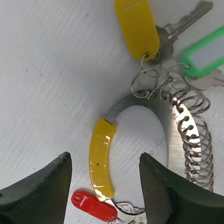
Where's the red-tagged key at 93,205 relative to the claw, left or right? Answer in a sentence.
From the hand's current position, the red-tagged key at 93,205 is to the left.

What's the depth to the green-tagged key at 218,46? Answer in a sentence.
The green-tagged key at 218,46 is at a depth of 0.139 meters.

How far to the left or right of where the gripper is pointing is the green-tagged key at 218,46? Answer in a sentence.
The left-right offset of the green-tagged key at 218,46 with respect to the end effector is 0.075 meters to the right.

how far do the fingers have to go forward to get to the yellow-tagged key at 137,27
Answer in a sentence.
The along-axis distance from the fingertips to the yellow-tagged key at 137,27 works out to 0.064 meters.

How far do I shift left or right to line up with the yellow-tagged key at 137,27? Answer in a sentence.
For the fingers to line up with the yellow-tagged key at 137,27, the hand should shift 0.021 meters to the right.

